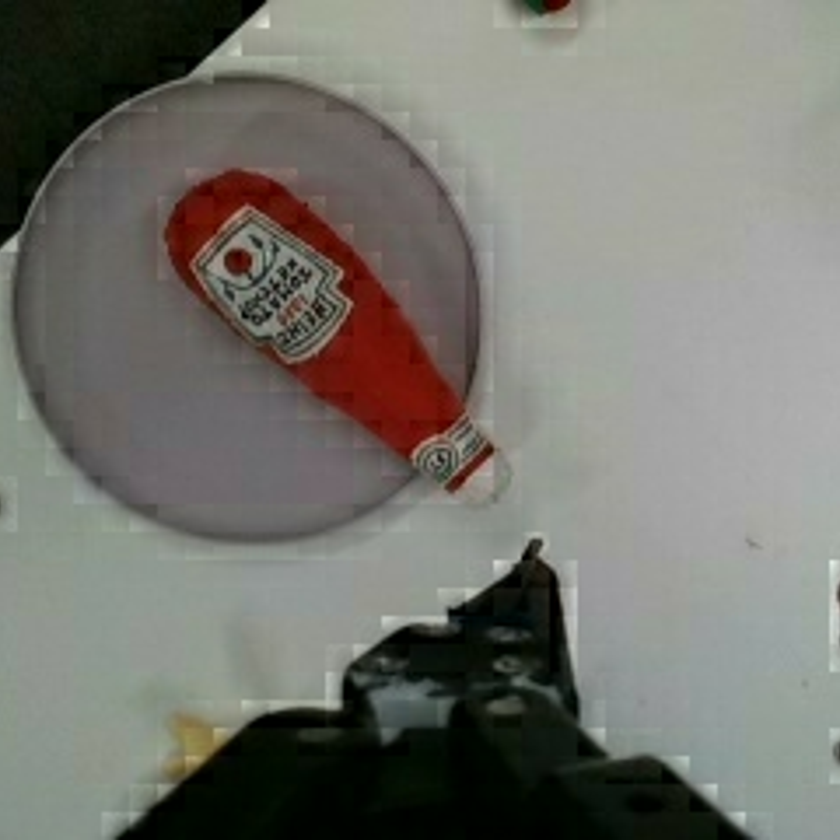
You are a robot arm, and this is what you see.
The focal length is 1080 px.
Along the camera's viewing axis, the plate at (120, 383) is 559mm out.
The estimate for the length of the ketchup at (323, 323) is 216mm.
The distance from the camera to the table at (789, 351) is 582mm.
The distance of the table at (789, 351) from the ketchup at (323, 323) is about 248mm.
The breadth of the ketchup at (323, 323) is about 59mm.
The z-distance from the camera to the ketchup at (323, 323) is 529mm.
